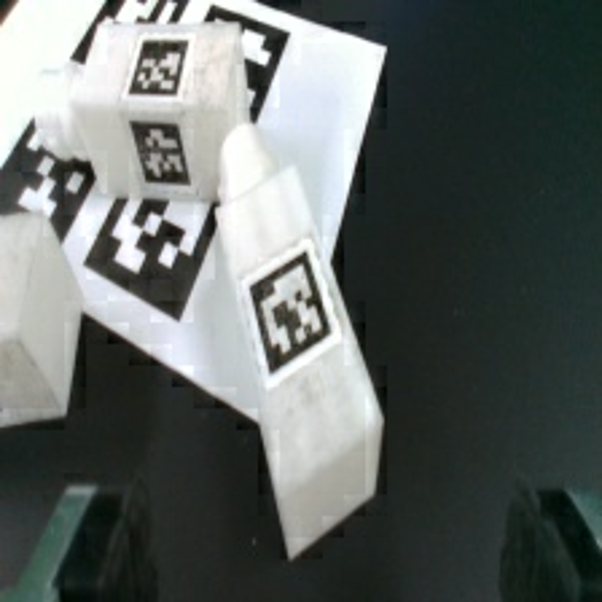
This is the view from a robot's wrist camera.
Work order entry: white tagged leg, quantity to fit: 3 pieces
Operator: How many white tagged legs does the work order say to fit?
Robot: 3 pieces
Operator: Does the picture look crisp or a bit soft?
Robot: A bit soft and low-resolution.
Operator: need distance the spot @ column 337, row 122 to the tagged white leg @ column 291, row 337
Roughly is fine.
Robot: 4 in
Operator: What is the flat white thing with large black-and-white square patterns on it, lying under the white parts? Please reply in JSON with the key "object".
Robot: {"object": "sheet with printed fiducial markers"}
Operator: Is the separation between the spot at pixel column 503, row 434 and the camera under 4 in? Write 1 for yes and 0 for no.
Robot: 0
Operator: Is the spot @ column 337, row 122 farther from the camera than the tagged white leg @ column 291, row 337, or is it the other way around?
Robot: The spot @ column 337, row 122
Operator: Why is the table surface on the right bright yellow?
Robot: It isn't yellow; it's black.
